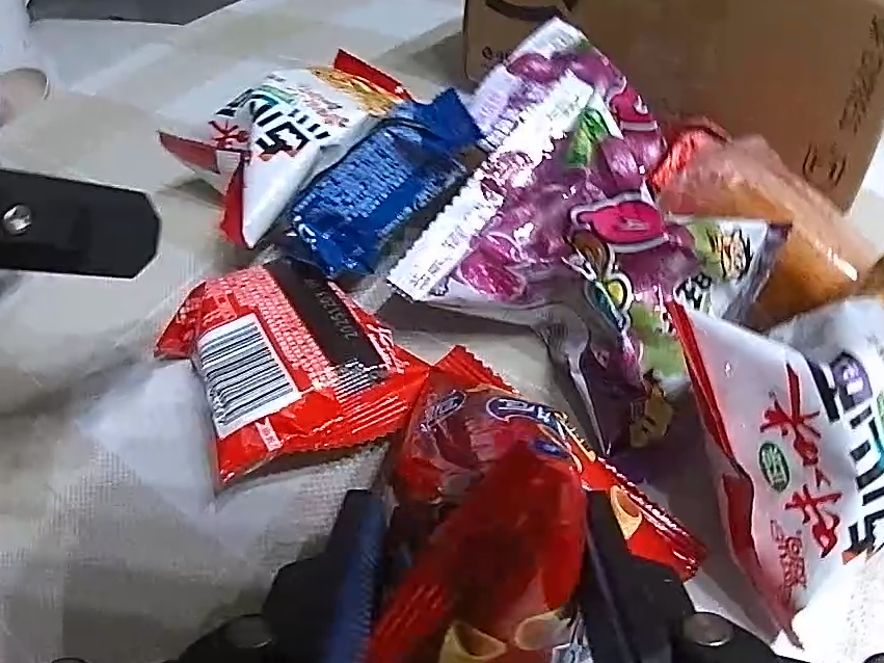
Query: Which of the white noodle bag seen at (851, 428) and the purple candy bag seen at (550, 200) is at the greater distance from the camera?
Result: the purple candy bag
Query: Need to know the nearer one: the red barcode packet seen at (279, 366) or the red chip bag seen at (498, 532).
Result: the red chip bag
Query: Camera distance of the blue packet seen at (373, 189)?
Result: 18.7 cm
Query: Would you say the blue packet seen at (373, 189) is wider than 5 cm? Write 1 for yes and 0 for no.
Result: 0
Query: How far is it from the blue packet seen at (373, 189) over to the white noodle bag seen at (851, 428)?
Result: 14.7 cm
